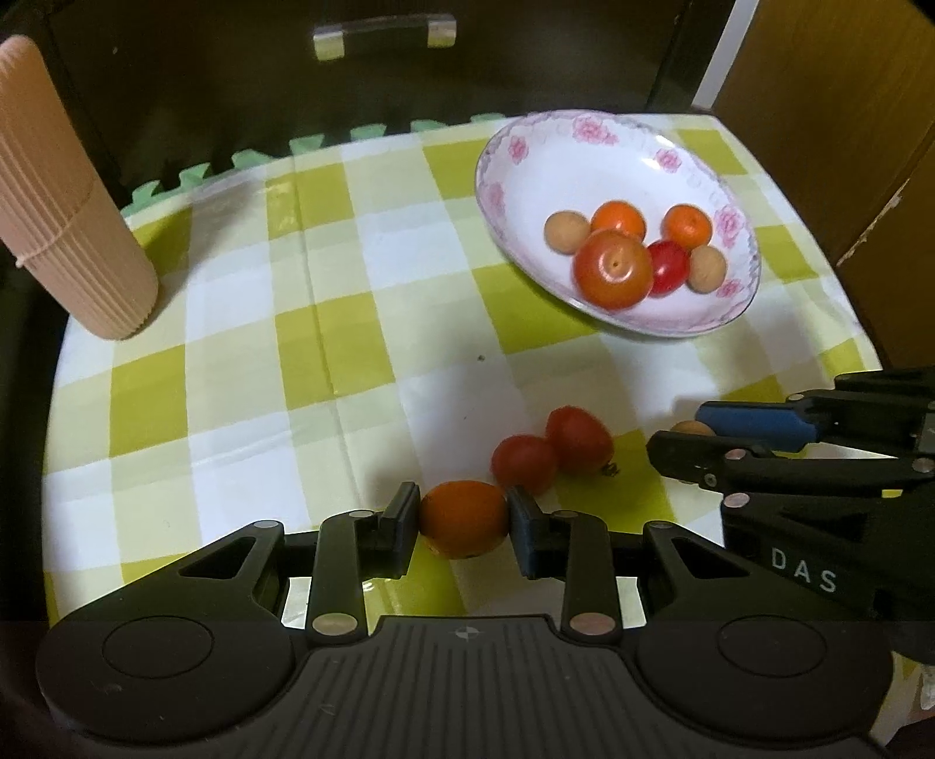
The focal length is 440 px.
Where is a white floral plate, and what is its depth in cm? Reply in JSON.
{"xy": [543, 164], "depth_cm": 25.6}
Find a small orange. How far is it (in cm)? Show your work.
Location: (462, 515)
Edge pixels: (460, 480), (466, 558)
Size in the image = sqrt((466 - 460)^2 + (558 - 480)^2) = 78 px
Actual size ≈ 2.6 cm
Distance from the camera = focal length * actual size / size in the image = 440 * 2.6 / 78 = 14.7 cm
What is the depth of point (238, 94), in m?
0.22
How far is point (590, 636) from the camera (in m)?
0.06
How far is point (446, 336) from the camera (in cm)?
22.0
